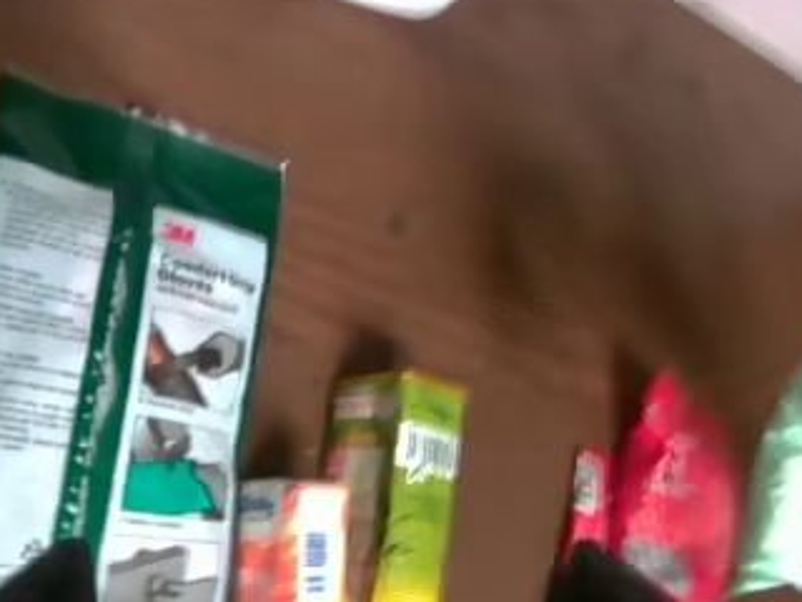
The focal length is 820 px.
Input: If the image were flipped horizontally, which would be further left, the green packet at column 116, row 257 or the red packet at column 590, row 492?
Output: The red packet.
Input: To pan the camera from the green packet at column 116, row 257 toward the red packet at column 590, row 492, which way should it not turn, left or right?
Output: Left.
